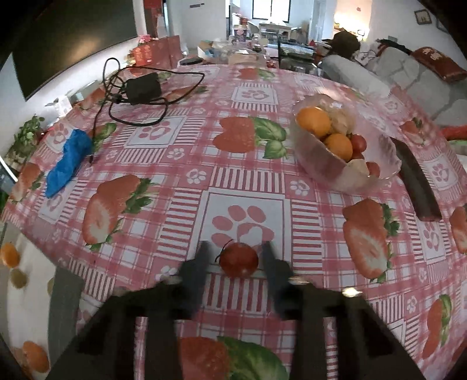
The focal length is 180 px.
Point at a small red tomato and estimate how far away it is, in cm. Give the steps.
Location: (238, 260)
Opposite edges: (221, 250), (255, 271)
Size in pixels = √((255 − 221)² + (271 − 250)²) = 40 px
True size ≈ 2.6 cm
Distance from the camera = focal length × true size ÷ size in pixels = 180 × 2.6 ÷ 40 = 11.7 cm
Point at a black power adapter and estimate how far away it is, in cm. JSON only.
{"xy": [143, 86], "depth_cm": 24.8}
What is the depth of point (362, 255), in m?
0.120
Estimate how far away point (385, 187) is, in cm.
16.2
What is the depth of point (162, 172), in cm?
16.9
